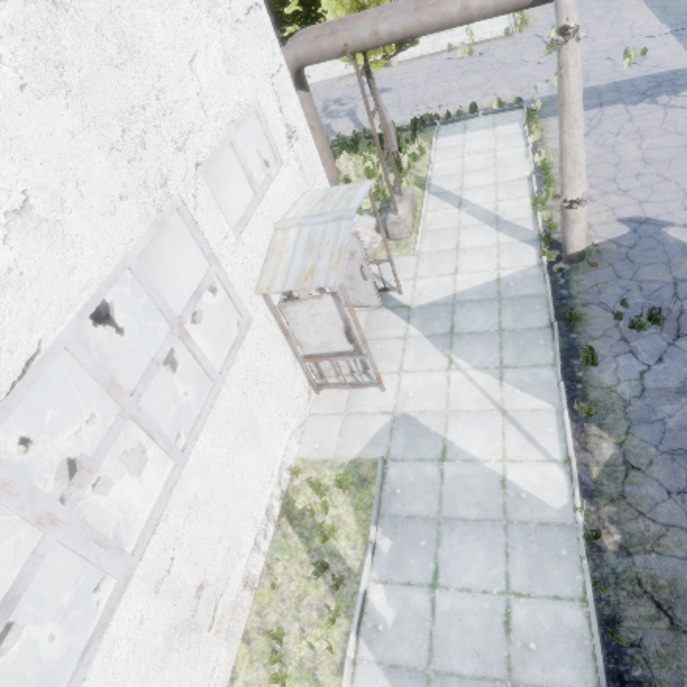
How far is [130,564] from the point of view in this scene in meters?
5.88

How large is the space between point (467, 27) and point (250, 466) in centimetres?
2521

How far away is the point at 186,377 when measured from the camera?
1218cm

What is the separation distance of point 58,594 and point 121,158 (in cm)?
762

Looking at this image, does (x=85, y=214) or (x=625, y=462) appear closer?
(x=85, y=214)

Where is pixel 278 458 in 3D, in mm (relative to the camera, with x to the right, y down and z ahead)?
(-1128, 1998, 9073)

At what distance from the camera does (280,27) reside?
16105 mm

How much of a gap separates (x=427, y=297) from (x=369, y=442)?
13.0 feet

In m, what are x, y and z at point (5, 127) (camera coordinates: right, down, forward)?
(-3.11, -2.01, 4.58)

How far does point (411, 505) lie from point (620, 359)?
15.0ft

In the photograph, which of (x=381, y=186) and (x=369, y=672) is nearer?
(x=369, y=672)

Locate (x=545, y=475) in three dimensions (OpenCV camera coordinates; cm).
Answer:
(320, 205, 794)

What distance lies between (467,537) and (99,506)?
23.4ft

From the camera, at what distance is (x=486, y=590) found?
7.13m

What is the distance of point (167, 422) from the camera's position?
11.3 m

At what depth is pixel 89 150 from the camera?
17.9ft

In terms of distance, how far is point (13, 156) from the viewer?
4648mm

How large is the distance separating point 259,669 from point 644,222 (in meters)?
11.5

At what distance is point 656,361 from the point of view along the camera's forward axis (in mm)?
8622

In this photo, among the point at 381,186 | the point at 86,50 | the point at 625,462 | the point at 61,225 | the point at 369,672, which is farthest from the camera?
the point at 381,186

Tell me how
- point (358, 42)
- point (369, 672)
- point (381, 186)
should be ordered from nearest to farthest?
point (369, 672), point (358, 42), point (381, 186)

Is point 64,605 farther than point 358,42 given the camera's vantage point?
No

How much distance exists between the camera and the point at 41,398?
13.4 metres
